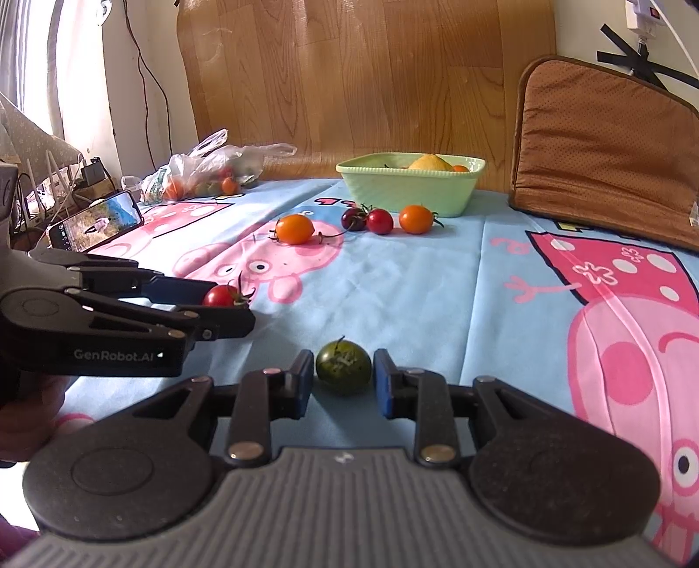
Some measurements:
<question>Should a person facing the camera turn right to look at the phone?</question>
<answer>yes</answer>
<question>With x growing to the right, is centre_x minus the phone's x greater than zero?</question>
<answer>yes</answer>
<question>Which way should the camera turn, left or right, for the brown chair cushion at pixel 581,140 to still be visible after whatever is at the centre of the current view has left the frame?</question>
<answer>right</answer>
